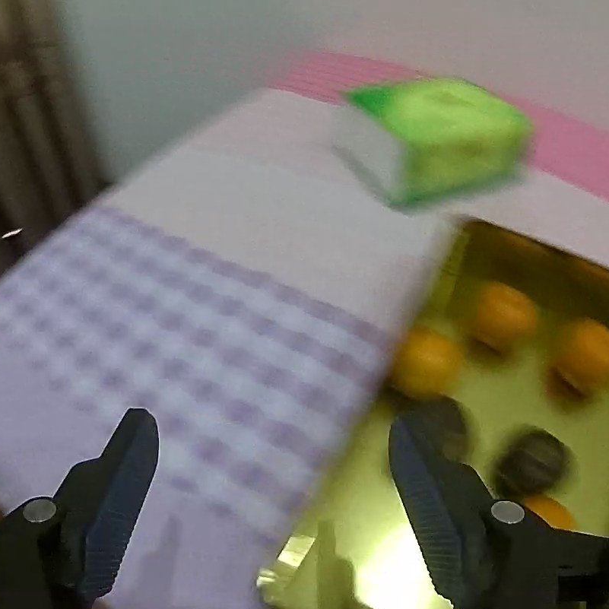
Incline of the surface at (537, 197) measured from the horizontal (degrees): 0
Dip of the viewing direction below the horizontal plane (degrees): 50
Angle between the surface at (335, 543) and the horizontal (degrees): 1
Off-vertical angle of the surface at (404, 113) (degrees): 85
